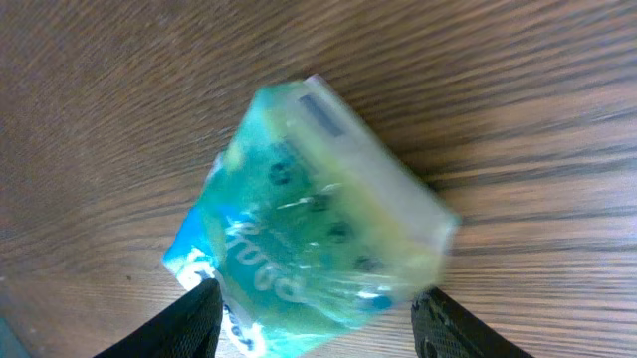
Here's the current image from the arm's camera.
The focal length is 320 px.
(1) what in-plane offset gets the end effector aligned with the teal pack at pixel (317,230) in the wrist cam view
Use a full sentence.
Solution: The end effector points straight at the teal pack at pixel (317,230) after shifting 0.001 m right and 0.031 m up.
(2) how far away is the teal pack at pixel (317,230) from the camera in this shot
Use a full sentence.
Solution: The distance from the camera to the teal pack at pixel (317,230) is 0.071 m.
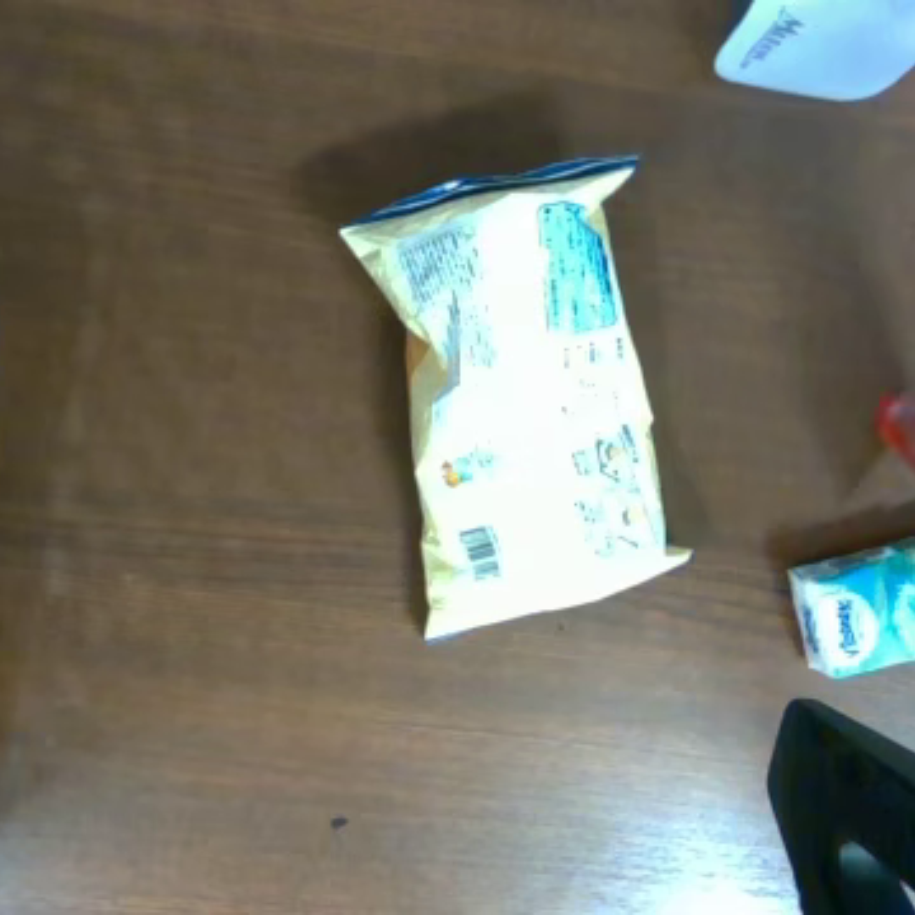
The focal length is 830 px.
(3) how far away is the barcode strip at pixel (481,545) from the camera in this shot
Use a full sentence.
Solution: The distance from the camera to the barcode strip at pixel (481,545) is 0.387 m.
